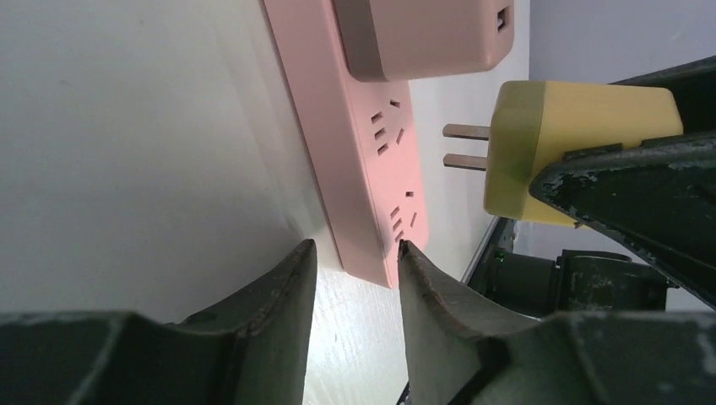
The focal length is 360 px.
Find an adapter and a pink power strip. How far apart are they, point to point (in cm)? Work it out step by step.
Adapter: pixel (411, 38), depth ≈ 10.0 cm
Pink power strip: pixel (354, 113), depth ≈ 12.3 cm
Difference across the image ≈ 2.2 cm
Depth difference = 12.3 - 10.0 = 2.3 cm
Straight-line distance = √(difference across the image² + depth difference²) = √(2.2² + 2.3²) = 3.2 cm
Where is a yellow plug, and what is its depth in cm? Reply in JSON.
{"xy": [555, 117], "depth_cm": 9.6}
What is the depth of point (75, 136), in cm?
8.2
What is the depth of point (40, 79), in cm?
7.6
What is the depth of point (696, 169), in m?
0.083
